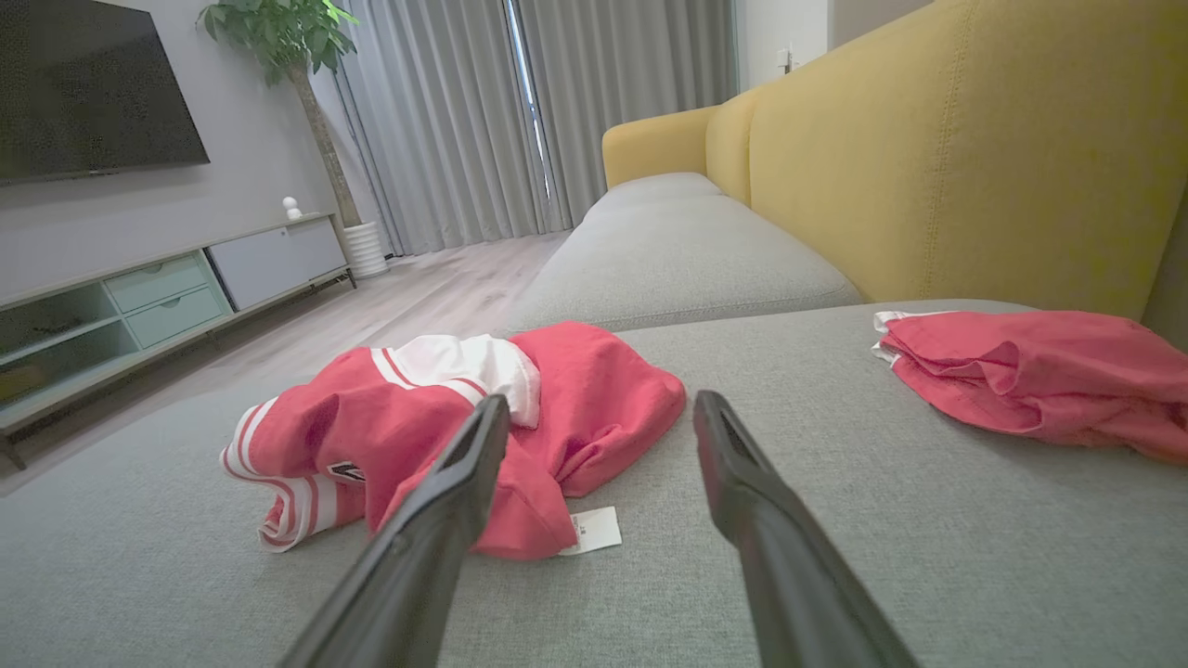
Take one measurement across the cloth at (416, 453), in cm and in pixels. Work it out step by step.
Actual span ≈ 25.7 cm
Edges: (227, 472), (668, 429)
Span in the image = √((668 - 227)² + (472 - 429)²) = 443 px
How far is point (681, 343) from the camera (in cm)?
43.6
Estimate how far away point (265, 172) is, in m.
2.75
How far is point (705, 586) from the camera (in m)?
0.21
